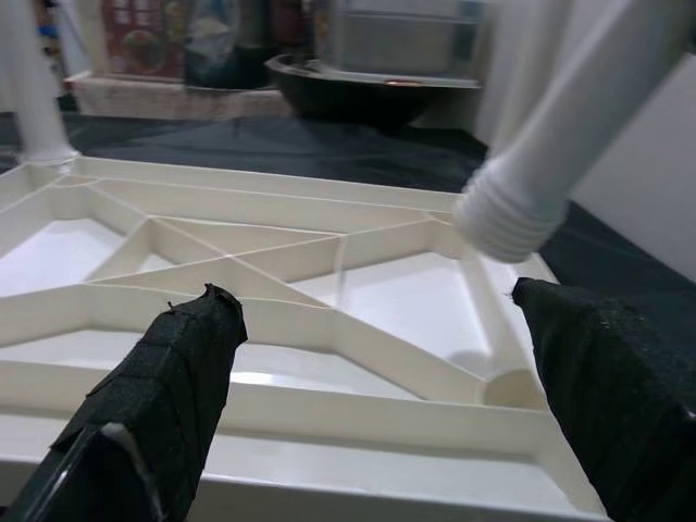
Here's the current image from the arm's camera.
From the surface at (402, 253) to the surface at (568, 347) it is 0.30 m.
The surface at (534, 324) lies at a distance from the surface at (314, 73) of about 0.75 m.
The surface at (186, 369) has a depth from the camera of 0.07 m.
